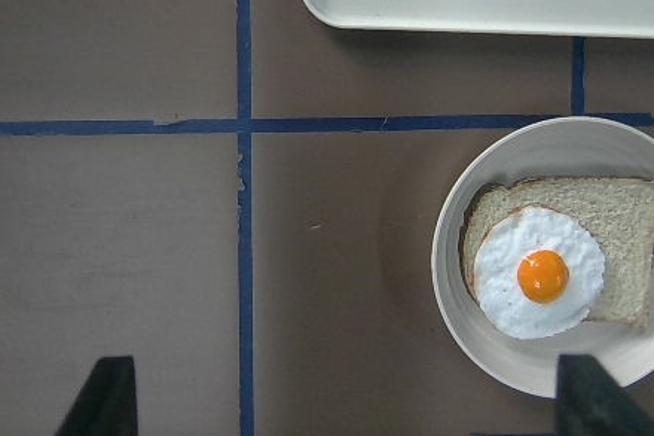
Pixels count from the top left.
Prompt: How far are the tips of the gripper jaws from the bread?
[A] 73.9 cm [B] 39.5 cm
Response: B

